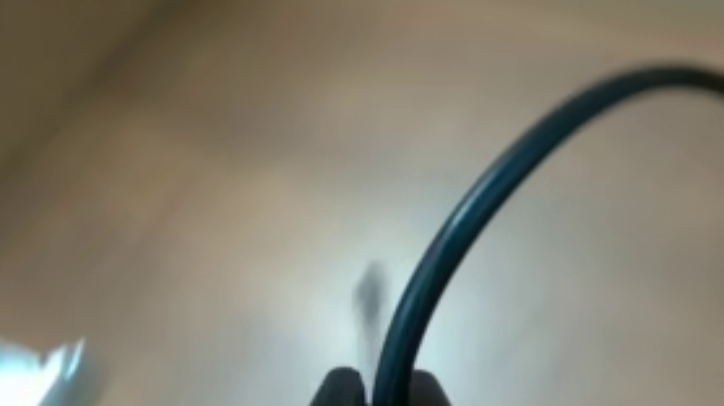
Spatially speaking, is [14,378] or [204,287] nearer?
[14,378]

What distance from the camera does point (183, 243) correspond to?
0.771 m

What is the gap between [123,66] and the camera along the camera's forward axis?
0.969m

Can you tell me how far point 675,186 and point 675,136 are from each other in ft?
0.148

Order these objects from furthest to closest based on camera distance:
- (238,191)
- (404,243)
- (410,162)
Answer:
(238,191) → (410,162) → (404,243)

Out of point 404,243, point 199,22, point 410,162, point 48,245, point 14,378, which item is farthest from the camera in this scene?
point 199,22

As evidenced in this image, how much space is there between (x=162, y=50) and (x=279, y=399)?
0.480 metres

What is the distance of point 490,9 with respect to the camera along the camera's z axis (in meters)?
0.790

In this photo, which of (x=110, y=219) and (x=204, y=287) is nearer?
(x=204, y=287)

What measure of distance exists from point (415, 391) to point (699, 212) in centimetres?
55.7

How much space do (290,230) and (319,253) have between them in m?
0.042

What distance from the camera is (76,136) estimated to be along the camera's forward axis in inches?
36.47

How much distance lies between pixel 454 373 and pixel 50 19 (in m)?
0.610

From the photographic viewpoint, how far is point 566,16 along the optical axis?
748mm

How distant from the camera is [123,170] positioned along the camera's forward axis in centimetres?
86.2

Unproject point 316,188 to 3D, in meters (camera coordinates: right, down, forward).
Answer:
(-0.039, -0.015, 0.747)

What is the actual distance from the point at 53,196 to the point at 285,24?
0.979 ft

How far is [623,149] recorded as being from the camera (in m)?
0.646

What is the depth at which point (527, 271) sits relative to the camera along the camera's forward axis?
2.034 feet

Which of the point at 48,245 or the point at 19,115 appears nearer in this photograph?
the point at 48,245

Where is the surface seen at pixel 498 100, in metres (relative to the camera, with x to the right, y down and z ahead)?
(0.119, -0.090, 0.723)

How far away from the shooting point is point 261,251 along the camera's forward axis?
28.72 inches

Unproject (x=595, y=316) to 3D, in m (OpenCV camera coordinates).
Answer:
(0.159, 0.075, 0.583)
